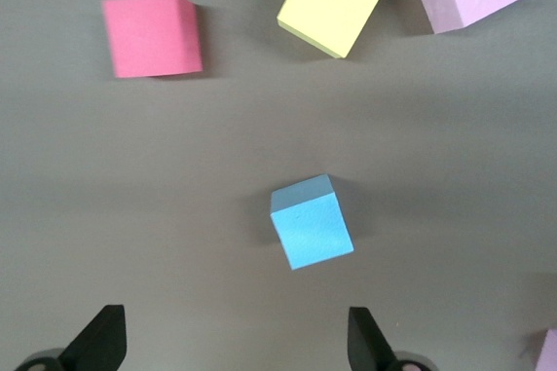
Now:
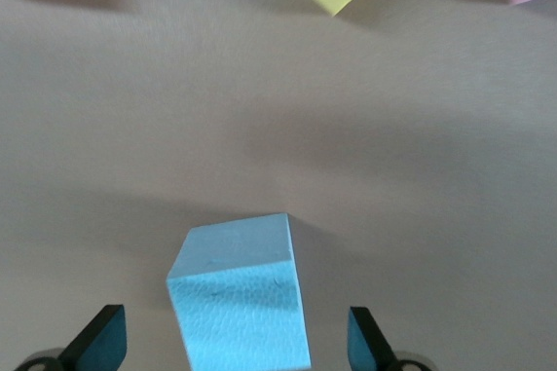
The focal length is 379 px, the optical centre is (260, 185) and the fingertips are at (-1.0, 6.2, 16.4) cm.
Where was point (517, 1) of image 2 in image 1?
[438, 31]
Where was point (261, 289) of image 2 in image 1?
[320, 210]
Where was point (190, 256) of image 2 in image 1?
[278, 203]
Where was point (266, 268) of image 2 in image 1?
[321, 198]
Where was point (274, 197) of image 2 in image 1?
[317, 166]
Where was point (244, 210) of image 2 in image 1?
[301, 177]
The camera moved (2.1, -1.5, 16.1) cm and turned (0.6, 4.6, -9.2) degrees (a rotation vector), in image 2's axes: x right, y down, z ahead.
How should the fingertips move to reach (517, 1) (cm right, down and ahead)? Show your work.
Same point in image 1: (438, 31)
Lens distortion: small
With the camera's turn undone = (438, 31) rotated by (-0.6, -4.6, 9.2) degrees = (422, 68)
Parallax in x = 422 - 517 = -95 px
Pixels from centre = 422 - 260 = 162 px
Depth = (focal length * move right - pixels from centre * move ahead) / parallax = (379 * 2.1 - 162 * 16.1) / (-95) = (795.9 - 2608.2) / (-95) = -1812.3 / (-95) = 19.1 cm
Right of the camera ≈ 13.1 cm
Down from the camera ≈ -9.4 cm
Offset = (right, down, depth) - fingertips = (13.1, -9.4, 19.1) - (-1.0, 6.2, 16.4) = (14.1, -15.6, 2.7) cm
Between the fingers? no
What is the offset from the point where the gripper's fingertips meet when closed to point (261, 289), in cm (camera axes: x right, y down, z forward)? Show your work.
Same point in image 1: (320, 210)
Lens distortion: small
With the camera's turn undone = (320, 210) rotated by (-0.6, -4.6, 9.2) degrees = (284, 221)
Parallax in y = 221 - 289 = -68 px
Pixels from centre = 221 - 185 = 36 px
Depth = (focal length * move down - pixels from centre * move ahead) / parallax = (379 * (-1.5) - 36 * 16.1) / (-68) = (-568.5 - 579.6) / (-68) = -1148.1 / (-68) = 16.9 cm
Right of the camera = (x - centre x) * depth / focal length = (261 - 260) * 16.9 / 379 = 0.0 cm
Down from the camera = (y - centre y) * depth / focal length = (289 - 185) * 16.9 / 379 = 4.6 cm
Offset = (right, down, depth) - fingertips = (0.0, 4.6, 16.9) - (-1.0, 6.2, 16.4) = (1.0, -1.6, 0.5) cm
Between the fingers? maybe
